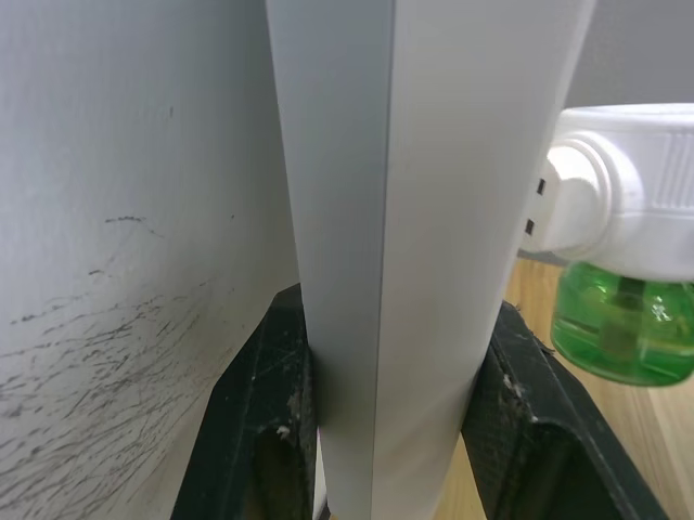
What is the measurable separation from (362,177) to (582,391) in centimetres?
4.4

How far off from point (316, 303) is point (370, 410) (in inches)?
0.81

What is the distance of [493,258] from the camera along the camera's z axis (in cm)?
5.6

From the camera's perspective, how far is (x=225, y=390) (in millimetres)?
62

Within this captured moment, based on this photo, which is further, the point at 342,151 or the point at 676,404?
the point at 676,404

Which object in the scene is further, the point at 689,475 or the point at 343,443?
the point at 689,475

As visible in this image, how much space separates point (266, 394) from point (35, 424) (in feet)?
0.122

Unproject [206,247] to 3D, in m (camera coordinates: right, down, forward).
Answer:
(-0.029, -0.002, 0.088)

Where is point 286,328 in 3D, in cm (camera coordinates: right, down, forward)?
(-1.0, 1.2, 7.1)

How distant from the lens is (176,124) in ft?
0.243

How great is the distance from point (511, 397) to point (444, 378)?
10 millimetres

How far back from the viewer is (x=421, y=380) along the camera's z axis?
2.57 inches

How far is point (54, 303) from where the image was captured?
0.063 meters

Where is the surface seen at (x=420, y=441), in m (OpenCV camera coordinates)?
(0.013, 0.033, 0.076)

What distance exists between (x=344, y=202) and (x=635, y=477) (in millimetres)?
52

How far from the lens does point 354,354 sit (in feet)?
0.206

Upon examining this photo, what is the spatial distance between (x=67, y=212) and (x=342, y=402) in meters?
0.051

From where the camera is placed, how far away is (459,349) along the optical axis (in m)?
0.063

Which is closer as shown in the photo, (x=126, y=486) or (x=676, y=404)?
(x=126, y=486)

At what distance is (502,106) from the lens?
4.9 centimetres

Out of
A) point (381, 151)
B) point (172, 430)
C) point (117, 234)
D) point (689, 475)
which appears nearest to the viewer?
point (381, 151)

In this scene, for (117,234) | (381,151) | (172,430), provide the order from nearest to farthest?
(381,151) < (117,234) < (172,430)

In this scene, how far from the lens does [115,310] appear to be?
73mm
